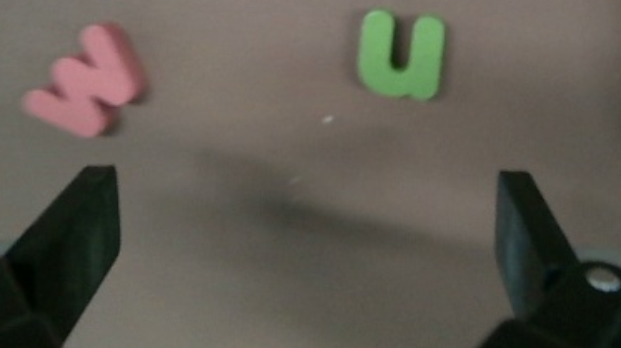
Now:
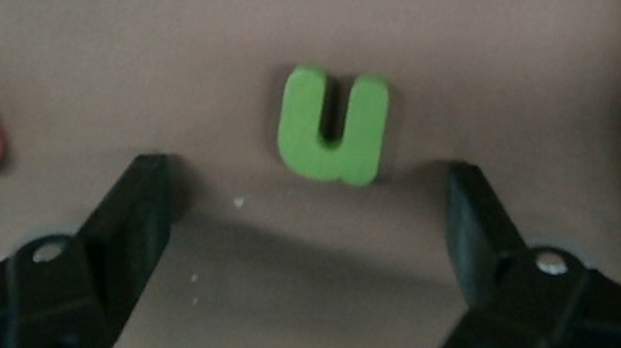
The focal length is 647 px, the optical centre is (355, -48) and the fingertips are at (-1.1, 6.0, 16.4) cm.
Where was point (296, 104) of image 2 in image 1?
[371, 39]
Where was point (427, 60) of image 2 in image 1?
[472, 2]
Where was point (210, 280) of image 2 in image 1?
[308, 181]
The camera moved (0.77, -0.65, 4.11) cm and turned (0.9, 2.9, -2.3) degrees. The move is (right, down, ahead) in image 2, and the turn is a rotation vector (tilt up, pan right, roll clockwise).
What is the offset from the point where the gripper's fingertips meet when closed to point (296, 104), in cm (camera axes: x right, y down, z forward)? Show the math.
Same point in image 1: (371, 39)
Lens distortion: small
With the camera's turn undone = (371, 39) rotated by (-0.9, -2.9, 2.3) degrees = (335, 49)
Parallax in y = 49 - 104 = -55 px
Pixels from centre = 49 - (-48) = 97 px
Depth = (focal length * move down - pixels from centre * move ahead) / parallax = (647 * (-0.65) - 97 * 4.11) / (-55) = (-420.55 - 398.67) / (-55) = -819.22 / (-55) = 14.9 cm
Right of the camera = (x - centre x) * depth / focal length = (296 - 355) * 14.9 / 647 = -1.4 cm
Down from the camera = (y - centre y) * depth / focal length = (104 - (-48)) * 14.9 / 647 = 3.5 cm
Offset = (right, down, depth) - fingertips = (-1.4, 3.5, 14.9) - (-1.1, 6.0, 16.4) = (-0.3, -2.5, -1.5) cm
Between the fingers? no
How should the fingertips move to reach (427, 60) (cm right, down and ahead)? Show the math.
Same point in image 1: (472, 2)
Lens distortion: small
With the camera's turn undone = (472, 2) rotated by (-0.9, -2.9, 2.3) degrees = (436, 16)
Parallax in y = 16 - 60 = -44 px
Pixels from centre = 16 - (-48) = 64 px
Depth = (focal length * move down - pixels from centre * move ahead) / parallax = (647 * (-0.65) - 64 * 4.11) / (-44) = (-420.55 - 263.04) / (-44) = -683.59 / (-44) = 15.5 cm
Right of the camera = (x - centre x) * depth / focal length = (427 - 355) * 15.5 / 647 = 1.7 cm
Down from the camera = (y - centre y) * depth / focal length = (60 - (-48)) * 15.5 / 647 = 2.6 cm
Offset = (right, down, depth) - fingertips = (1.7, 2.6, 15.5) - (-1.1, 6.0, 16.4) = (2.8, -3.4, -0.9) cm
Between the fingers? no
